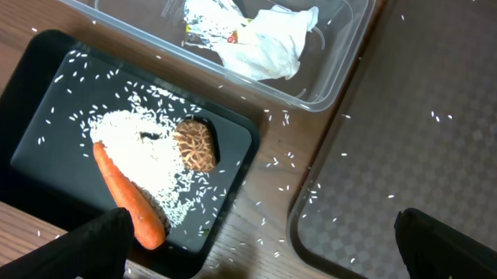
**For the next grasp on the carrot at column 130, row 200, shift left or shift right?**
left

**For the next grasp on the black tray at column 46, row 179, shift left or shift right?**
left

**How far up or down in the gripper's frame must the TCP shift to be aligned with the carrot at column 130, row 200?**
down: 5.5 inches

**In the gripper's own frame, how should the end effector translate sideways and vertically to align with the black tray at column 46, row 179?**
left: 10.4 inches / down: 5.2 inches

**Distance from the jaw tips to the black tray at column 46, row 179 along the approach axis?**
about 7.7 inches

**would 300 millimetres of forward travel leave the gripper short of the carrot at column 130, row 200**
nope

